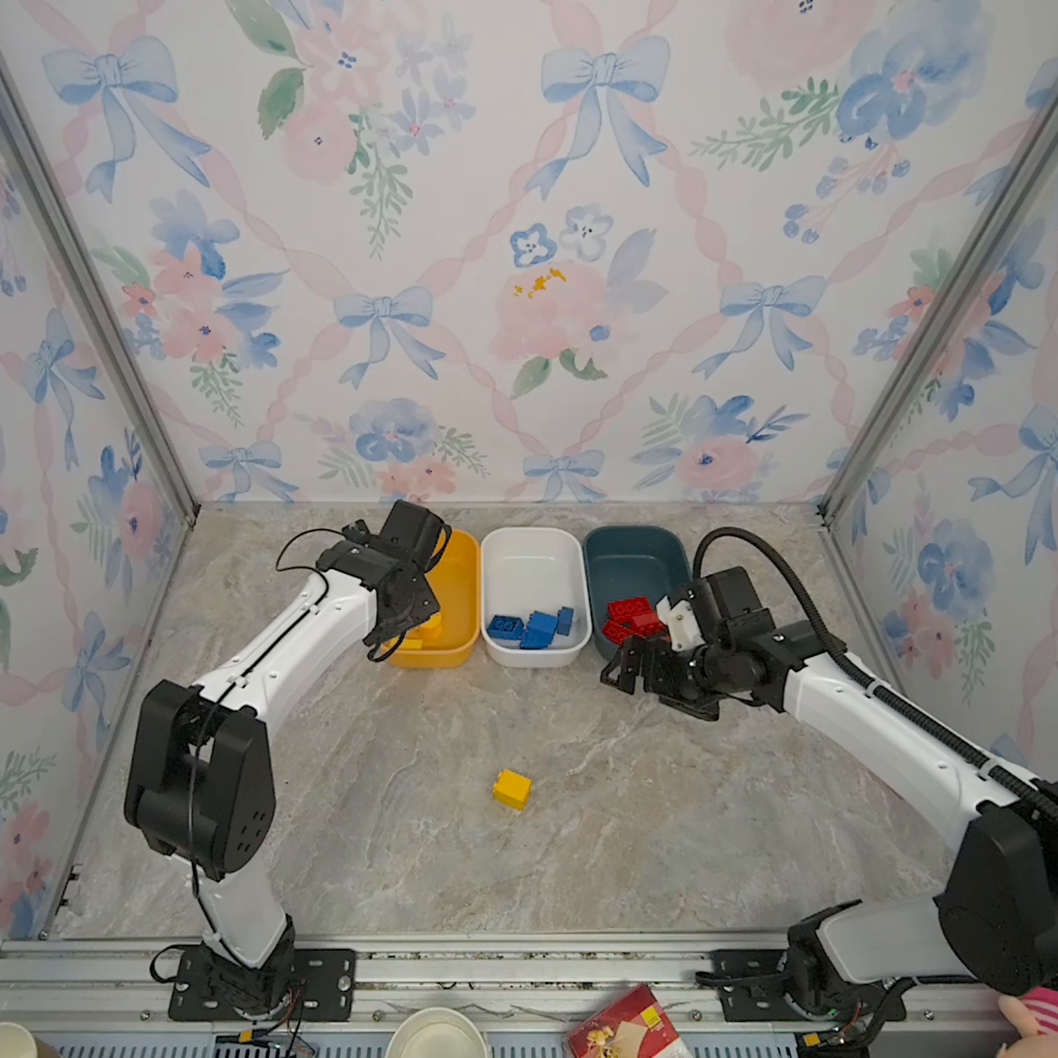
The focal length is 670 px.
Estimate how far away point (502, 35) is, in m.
0.745
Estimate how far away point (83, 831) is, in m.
0.912
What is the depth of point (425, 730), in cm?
95.2
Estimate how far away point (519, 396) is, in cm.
109.5
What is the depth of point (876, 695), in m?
0.541
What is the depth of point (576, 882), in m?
0.830
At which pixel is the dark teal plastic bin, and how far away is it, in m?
(623, 562), 1.146 m
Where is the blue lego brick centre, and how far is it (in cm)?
(539, 633), 102.9 cm
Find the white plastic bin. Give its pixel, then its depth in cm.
(526, 569), 113.1 cm
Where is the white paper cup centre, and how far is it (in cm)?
(441, 1044), 73.1 cm
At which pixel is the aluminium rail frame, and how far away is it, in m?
(147, 1008), 0.739 m
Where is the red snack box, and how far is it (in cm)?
(635, 1038), 69.0 cm
